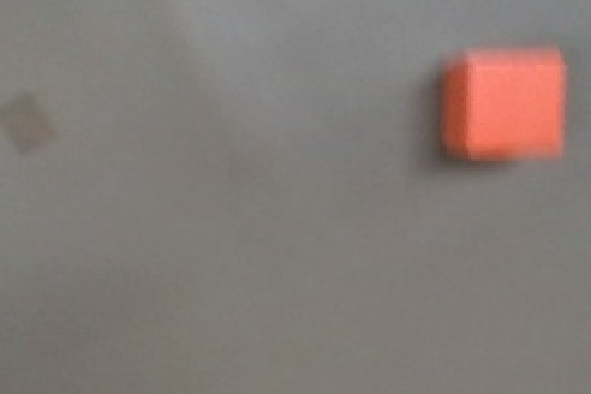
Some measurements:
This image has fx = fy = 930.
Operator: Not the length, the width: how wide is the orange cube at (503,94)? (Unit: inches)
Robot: Probably around 2.4 in.
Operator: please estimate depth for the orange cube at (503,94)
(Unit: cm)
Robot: About 48.2 cm from the camera.
